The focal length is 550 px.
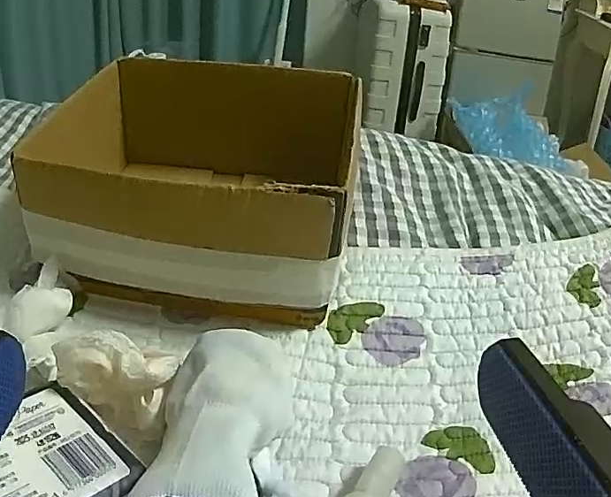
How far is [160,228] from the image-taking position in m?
0.308

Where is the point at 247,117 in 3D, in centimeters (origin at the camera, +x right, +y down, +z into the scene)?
(-4.9, -11.0, 44.8)

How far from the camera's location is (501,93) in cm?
174.1

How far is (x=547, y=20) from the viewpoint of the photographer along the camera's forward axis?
1605 millimetres

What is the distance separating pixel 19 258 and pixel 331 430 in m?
0.253

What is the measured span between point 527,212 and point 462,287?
0.125m

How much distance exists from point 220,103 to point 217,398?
0.280 metres

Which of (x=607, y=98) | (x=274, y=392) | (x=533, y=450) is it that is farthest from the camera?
(x=607, y=98)

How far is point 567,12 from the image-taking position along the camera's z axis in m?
1.759

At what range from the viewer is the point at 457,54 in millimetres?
1672

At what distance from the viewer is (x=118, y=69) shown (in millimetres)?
430

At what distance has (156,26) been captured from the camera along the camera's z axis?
79.25 inches

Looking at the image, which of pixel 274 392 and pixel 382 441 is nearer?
pixel 274 392

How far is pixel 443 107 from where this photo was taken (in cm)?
177.6

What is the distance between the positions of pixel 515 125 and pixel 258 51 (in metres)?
1.107

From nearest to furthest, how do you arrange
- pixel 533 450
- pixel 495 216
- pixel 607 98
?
pixel 533 450
pixel 495 216
pixel 607 98

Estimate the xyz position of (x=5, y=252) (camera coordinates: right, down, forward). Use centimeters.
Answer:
(-22.4, 0.8, 36.7)

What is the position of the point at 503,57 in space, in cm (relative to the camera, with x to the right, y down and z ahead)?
(68.1, -62.2, 167.4)

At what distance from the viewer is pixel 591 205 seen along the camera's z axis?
0.498m

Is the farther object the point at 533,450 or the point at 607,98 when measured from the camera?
the point at 607,98

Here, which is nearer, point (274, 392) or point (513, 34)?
point (274, 392)

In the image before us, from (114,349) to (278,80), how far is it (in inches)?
10.70

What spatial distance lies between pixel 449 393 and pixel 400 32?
152.7 centimetres
